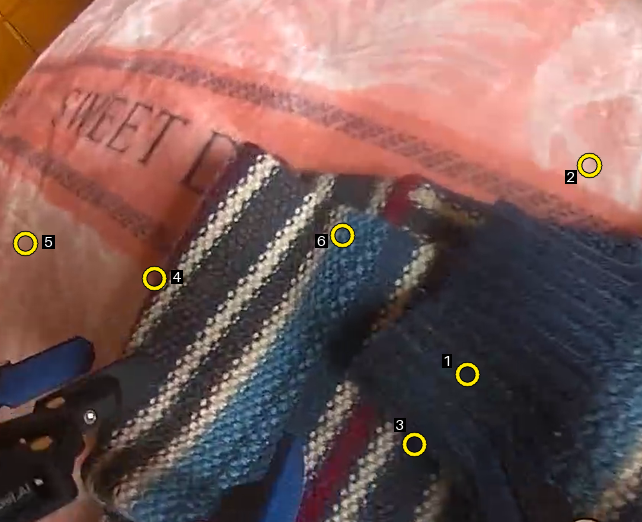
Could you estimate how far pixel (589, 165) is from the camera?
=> 7.8 inches
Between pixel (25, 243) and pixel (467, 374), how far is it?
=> 12.6 inches
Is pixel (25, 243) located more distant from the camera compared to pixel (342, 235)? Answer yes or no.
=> Yes
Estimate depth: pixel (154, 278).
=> 9.8 inches
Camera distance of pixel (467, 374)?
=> 5.9 inches
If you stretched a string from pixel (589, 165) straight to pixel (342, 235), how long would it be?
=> 4.9 inches
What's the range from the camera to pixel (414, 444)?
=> 6.2 inches
